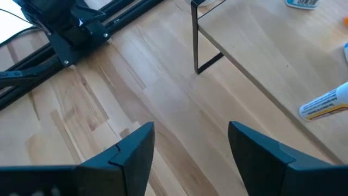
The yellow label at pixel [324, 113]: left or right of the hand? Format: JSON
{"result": "right"}
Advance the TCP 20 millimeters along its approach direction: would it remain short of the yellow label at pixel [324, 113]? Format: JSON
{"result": true}
